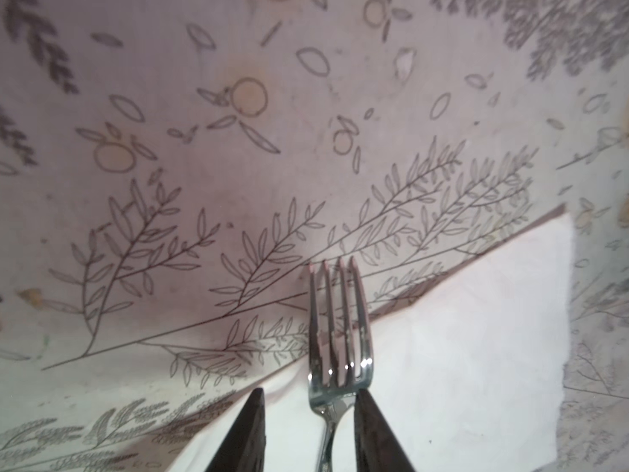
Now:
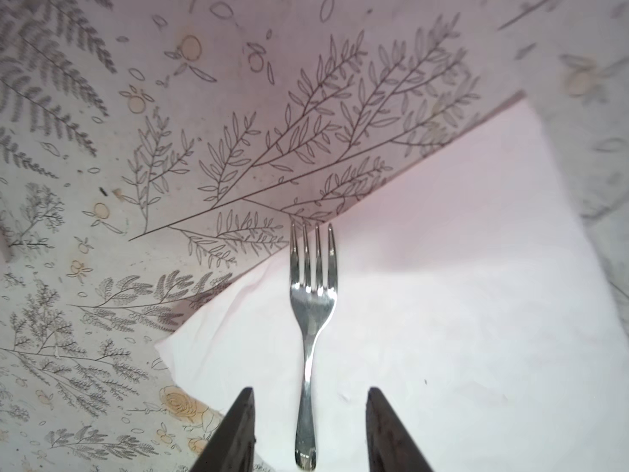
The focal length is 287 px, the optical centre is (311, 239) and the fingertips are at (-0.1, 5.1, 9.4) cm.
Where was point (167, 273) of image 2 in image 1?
[119, 406]
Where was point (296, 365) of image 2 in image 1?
[315, 458]
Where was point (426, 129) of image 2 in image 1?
[484, 241]
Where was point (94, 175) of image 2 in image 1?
out of view
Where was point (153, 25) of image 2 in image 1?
[187, 40]
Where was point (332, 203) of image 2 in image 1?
[383, 305]
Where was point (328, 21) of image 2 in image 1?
[436, 120]
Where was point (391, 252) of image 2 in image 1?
[429, 341]
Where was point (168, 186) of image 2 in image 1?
[154, 287]
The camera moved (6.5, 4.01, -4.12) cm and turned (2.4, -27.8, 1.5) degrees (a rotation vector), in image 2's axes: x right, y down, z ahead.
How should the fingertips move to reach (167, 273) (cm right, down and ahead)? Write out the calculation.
Match in image 1: (119, 406)
Lens distortion: small
Corrected for the turn = (119, 406) rotated by (-2.4, 27.8, -1.5) degrees = (283, 396)
Shift in y = 396 − 273 = 123 px
Pixels from centre = 396 − 239 = 157 px
Depth = (focal length × move down − pixels from centre × move ahead) / shift = (287 × 4.01 − 157 × (-4.12)) / 123 = (1150.87 − (-646.84)) / 123 = 1797.71 / 123 = 14.6 cm
Right of the camera = (x − centre x) × depth / focal length = (167 − 311) × 14.6 / 287 = -7.3 cm
Down from the camera = (y − centre y) × depth / focal length = (273 − 239) × 14.6 / 287 = 1.7 cm
Offset = (right, down, depth) − fingertips = (-7.3, 1.7, 14.6) − (-0.1, 5.1, 9.4) = (-7.2, -3.4, 5.2) cm
Would the fingertips close on that exact spot? no
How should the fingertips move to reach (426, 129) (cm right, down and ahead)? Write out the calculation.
Match in image 1: (484, 241)
Lens distortion: small
Corrected for the turn = (484, 241) rotated by (-2.4, 27.8, -1.5) degrees = (787, 248)
Shift in x = 787 − 426 = 361 px
Pixels from centre = 787 − 311 = 476 px
Depth = (focal length × move right − pixels from centre × move ahead) / shift = (287 × 6.5 − 476 × (-4.12)) / 361 = (1865.5 − (-1961.12)) / 361 = 3826.62 / 361 = 10.6 cm
Right of the camera ≈ 4.2 cm
Down from the camera ≈ -3.8 cm
Offset = (right, down, depth) − fingertips = (4.2, -3.8, 10.6) − (-0.1, 5.1, 9.4) = (4.3, -8.9, 1.2) cm
Would the fingertips close on that exact spot? no
